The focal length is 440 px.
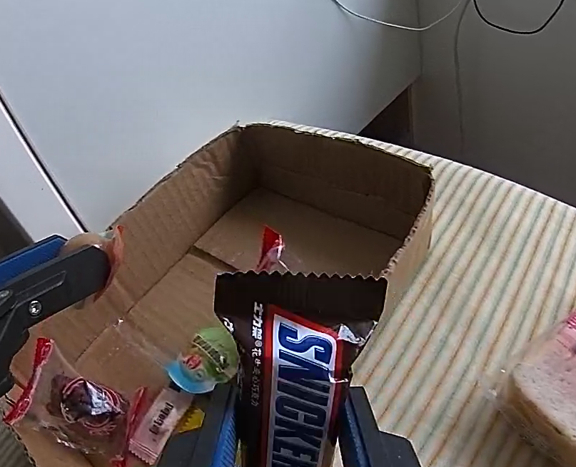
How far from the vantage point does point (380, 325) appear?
0.26 m

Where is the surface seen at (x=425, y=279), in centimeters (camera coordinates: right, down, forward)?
(8.9, 2.8, 27.6)

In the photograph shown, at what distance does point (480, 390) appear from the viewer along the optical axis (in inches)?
8.46

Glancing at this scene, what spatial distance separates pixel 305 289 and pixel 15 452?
0.885ft

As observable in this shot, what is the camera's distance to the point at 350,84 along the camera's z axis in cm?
58.3

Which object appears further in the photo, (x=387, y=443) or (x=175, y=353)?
(x=175, y=353)

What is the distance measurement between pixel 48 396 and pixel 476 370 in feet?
0.80

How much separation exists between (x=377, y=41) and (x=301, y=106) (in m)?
0.19

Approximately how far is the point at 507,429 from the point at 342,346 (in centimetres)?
15.8

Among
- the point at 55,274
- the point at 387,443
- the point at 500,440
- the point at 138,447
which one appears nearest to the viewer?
the point at 387,443

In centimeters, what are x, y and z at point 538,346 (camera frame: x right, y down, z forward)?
(12.9, 5.4, 19.4)

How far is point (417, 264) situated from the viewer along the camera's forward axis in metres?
0.27

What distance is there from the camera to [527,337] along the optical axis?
23.0cm

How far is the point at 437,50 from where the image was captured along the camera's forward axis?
0.67 m

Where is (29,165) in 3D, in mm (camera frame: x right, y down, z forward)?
(-187, -54, 279)

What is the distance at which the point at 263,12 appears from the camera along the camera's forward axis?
41.8 centimetres

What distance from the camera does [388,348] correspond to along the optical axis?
24.6 cm

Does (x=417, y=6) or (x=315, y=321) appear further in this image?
(x=417, y=6)

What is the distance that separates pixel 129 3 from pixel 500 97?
588 millimetres

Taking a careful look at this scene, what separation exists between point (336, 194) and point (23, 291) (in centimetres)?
23.1

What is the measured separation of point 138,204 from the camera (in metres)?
0.29

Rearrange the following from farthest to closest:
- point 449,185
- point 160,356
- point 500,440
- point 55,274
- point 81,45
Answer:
point 449,185
point 81,45
point 160,356
point 500,440
point 55,274

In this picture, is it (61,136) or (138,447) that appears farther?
(61,136)
